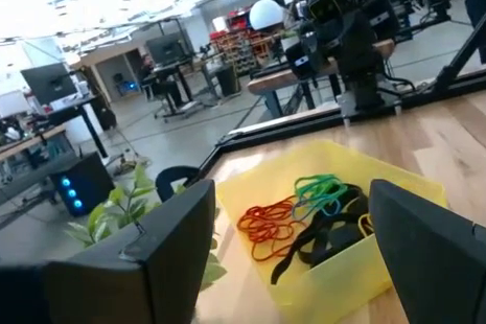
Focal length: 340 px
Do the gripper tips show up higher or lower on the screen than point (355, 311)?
higher

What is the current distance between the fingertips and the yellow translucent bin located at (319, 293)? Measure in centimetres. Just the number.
19.9

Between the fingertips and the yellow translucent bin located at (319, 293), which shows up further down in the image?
the yellow translucent bin located at (319, 293)

